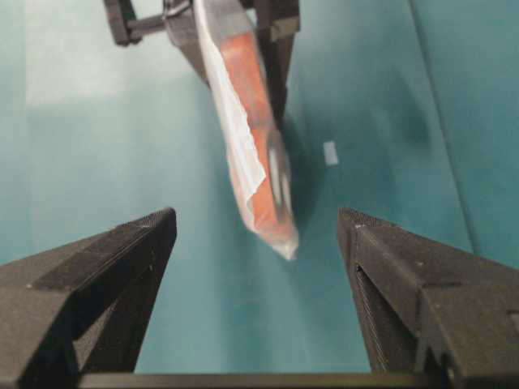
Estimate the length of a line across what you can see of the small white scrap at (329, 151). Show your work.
Physical size ~ 1.8 cm
Endpoints: (328, 142), (332, 164)
Size in pixels = sqrt((332 - 328)**2 + (164 - 142)**2) = 22 px
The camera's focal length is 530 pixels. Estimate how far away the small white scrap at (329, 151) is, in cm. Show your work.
Depth = focal length * physical size / size in pixels = 530 * 1.8 / 22 = 43.4 cm
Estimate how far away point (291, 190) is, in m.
0.403
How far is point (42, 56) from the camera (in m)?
0.469
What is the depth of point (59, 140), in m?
0.445
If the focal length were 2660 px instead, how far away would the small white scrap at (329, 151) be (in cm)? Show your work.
Depth = focal length * physical size / size in pixels = 2660 * 1.8 / 22 = 217.6 cm
